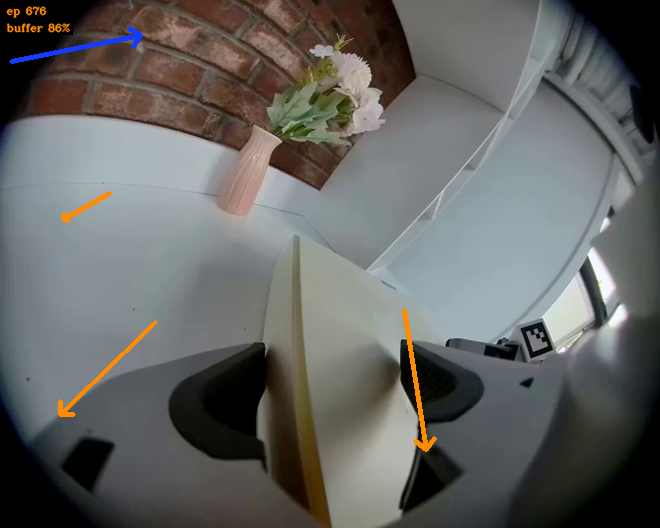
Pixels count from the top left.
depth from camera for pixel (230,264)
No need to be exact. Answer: I'd say 6 inches.
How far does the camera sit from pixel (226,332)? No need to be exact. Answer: It's 4 inches away.
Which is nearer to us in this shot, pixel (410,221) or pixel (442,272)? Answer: Should be pixel (410,221).
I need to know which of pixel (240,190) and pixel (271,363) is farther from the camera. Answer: The more distant is pixel (240,190).
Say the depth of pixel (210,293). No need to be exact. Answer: It's 5 inches away.
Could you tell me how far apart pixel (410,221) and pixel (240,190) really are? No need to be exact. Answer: That's roughly 12 inches.
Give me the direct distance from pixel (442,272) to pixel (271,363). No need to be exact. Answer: approx 33 inches
